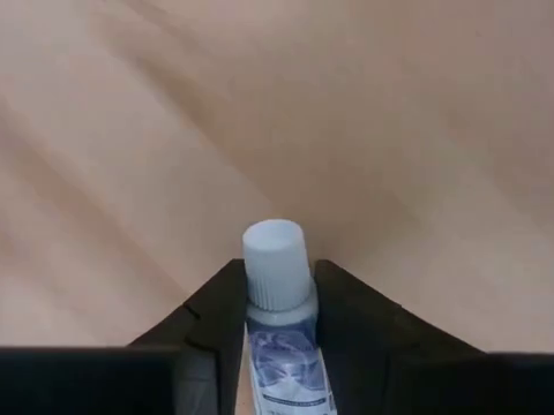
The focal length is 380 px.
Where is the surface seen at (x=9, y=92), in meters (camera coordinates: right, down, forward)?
(-0.081, -0.035, 0.107)

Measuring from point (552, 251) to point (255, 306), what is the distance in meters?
0.080

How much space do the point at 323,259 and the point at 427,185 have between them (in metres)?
0.034

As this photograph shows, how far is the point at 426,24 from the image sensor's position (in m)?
0.086

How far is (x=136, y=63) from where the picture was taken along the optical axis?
0.323 ft

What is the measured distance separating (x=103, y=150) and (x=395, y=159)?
84mm

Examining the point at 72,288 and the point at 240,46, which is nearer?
the point at 240,46

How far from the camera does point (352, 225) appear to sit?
0.355ft

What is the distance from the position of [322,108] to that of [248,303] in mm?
55

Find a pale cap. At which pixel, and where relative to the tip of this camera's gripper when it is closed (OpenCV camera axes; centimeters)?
(274, 259), offset (-0.4, -0.6, -1.7)

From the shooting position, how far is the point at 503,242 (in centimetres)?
10.4

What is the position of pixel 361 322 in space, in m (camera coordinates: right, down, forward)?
(0.016, 0.021, 0.070)

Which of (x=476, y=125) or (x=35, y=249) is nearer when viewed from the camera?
(x=476, y=125)

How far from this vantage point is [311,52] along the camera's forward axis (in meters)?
0.092

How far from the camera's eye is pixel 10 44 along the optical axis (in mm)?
101

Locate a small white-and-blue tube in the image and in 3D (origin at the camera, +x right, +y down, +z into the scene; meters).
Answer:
(285, 368), at (0.002, 0.043, 0.100)

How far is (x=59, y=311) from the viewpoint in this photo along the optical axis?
142 mm

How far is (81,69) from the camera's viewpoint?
0.101 m

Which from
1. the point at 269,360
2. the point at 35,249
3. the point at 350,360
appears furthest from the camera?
the point at 35,249
